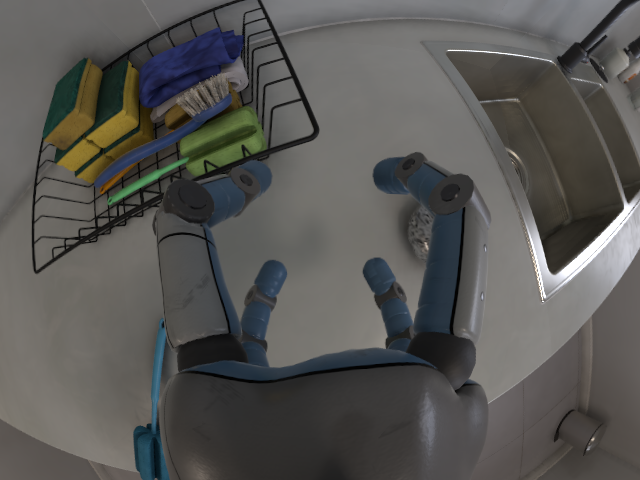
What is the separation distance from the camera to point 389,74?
0.902 feet

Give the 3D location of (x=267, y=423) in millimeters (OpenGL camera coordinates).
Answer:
(-7, -25, -28)

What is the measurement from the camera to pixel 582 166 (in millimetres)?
346

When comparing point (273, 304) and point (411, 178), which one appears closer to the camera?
point (411, 178)

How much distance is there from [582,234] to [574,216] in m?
0.202

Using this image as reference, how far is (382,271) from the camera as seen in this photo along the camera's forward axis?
0.134 meters

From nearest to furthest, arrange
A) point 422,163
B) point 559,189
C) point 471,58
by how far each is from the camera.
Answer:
point 422,163 < point 471,58 < point 559,189

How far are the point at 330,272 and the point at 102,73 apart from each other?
0.384 m

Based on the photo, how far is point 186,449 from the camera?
0.026 meters

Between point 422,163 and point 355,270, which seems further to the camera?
point 355,270

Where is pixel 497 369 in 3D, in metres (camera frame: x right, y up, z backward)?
(0.217, -0.159, -0.226)

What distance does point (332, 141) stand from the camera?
0.859ft

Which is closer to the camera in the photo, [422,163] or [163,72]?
[422,163]

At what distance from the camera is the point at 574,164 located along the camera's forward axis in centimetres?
36.9

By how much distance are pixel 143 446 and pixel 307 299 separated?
0.274 metres

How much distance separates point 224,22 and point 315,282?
356mm

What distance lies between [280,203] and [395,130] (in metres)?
0.156

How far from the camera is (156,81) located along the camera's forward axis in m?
0.201

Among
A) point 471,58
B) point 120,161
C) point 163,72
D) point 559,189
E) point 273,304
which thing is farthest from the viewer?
point 559,189

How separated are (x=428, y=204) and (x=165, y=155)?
31.3 centimetres

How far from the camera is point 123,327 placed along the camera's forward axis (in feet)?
0.777

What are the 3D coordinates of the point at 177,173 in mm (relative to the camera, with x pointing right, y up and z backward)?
(-170, 79, -260)

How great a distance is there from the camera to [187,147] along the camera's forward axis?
0.678 feet
